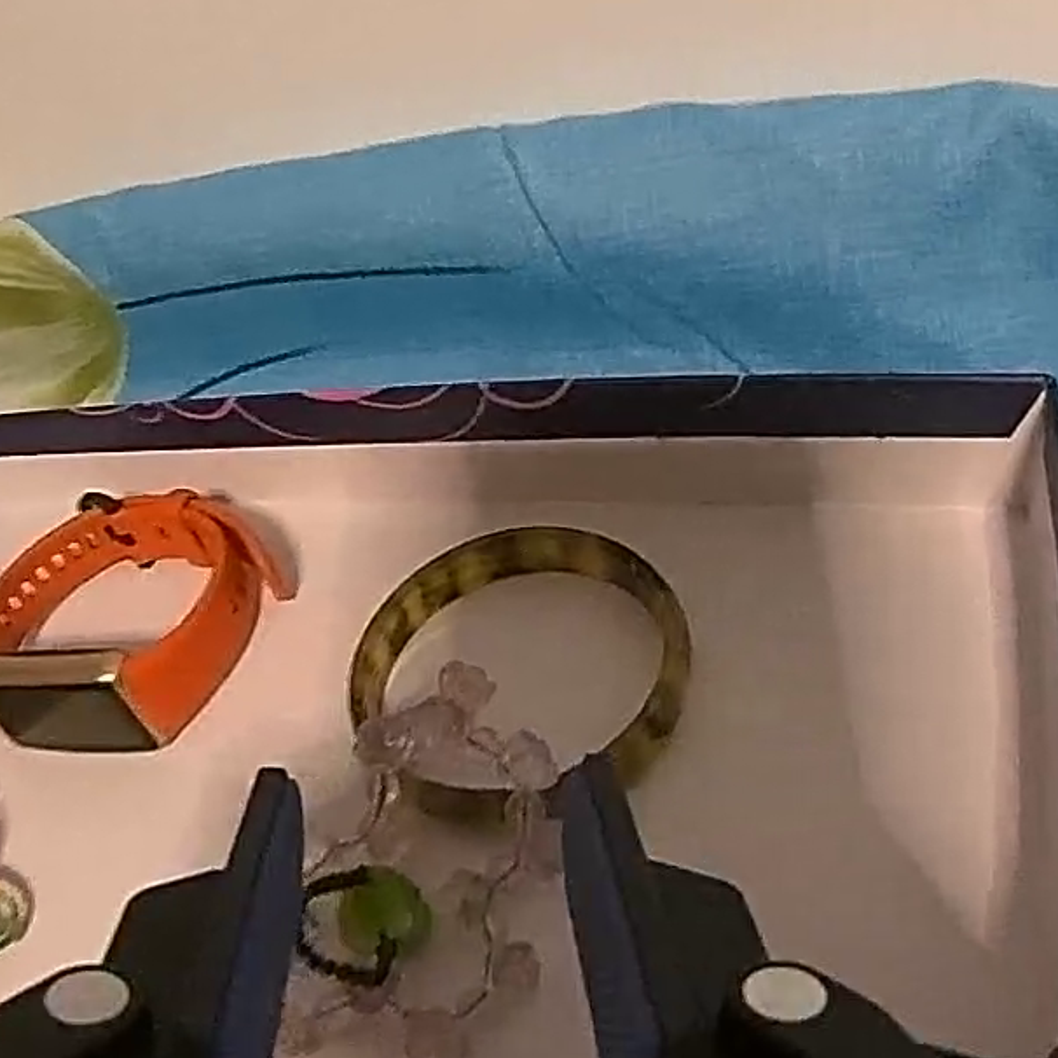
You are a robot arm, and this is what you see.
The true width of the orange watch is 6.8 centimetres.
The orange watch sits 20.1 centimetres from the camera.
